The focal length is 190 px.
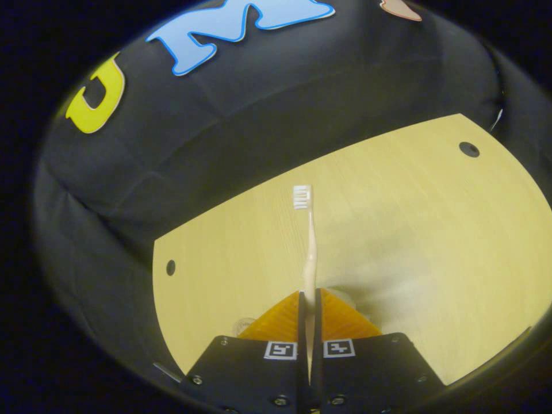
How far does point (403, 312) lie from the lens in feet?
0.577

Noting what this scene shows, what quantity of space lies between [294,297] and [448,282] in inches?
9.30

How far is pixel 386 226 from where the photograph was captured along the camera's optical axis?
0.856 feet

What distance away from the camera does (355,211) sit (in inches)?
11.84

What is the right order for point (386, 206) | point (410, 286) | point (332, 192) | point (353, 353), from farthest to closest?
point (332, 192) → point (386, 206) → point (410, 286) → point (353, 353)

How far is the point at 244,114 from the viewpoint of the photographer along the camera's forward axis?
348 mm

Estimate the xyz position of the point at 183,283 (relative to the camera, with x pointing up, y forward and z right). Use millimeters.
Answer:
(-185, 361, -217)

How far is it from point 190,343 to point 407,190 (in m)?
0.559

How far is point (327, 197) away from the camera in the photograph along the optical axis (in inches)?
13.49

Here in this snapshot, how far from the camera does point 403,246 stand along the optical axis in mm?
230

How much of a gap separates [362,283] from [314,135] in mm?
355

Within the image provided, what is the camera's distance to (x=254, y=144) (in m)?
0.414

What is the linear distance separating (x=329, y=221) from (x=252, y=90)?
31.9 cm

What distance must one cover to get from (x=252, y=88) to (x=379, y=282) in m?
0.438

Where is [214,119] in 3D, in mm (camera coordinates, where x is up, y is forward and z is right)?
(212, 352, -136)

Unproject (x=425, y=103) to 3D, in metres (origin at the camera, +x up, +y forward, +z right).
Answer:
(0.319, 0.297, 0.353)

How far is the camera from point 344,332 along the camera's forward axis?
0.073 m

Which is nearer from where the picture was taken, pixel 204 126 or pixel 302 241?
pixel 302 241

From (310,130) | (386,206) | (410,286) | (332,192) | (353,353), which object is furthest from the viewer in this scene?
(310,130)

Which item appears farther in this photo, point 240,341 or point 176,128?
point 176,128

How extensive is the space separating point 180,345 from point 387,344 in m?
0.451

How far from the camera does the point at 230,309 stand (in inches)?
11.26

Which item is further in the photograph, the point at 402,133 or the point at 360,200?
the point at 402,133
